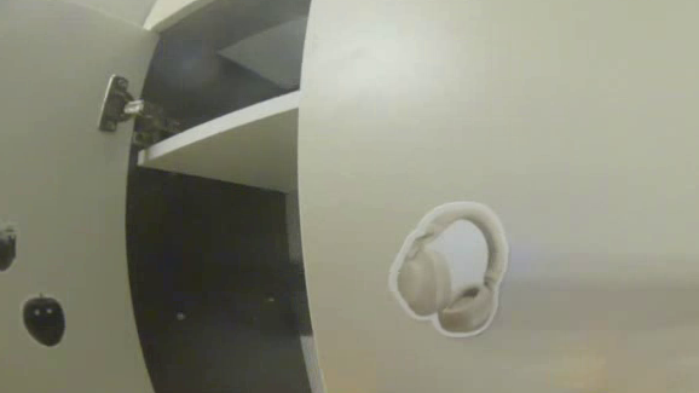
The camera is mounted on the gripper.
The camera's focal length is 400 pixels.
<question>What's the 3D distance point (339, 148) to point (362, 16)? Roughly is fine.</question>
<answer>8 cm</answer>
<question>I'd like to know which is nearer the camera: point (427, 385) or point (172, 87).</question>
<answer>point (427, 385)</answer>
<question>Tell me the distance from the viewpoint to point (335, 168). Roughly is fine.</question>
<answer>16 cm</answer>
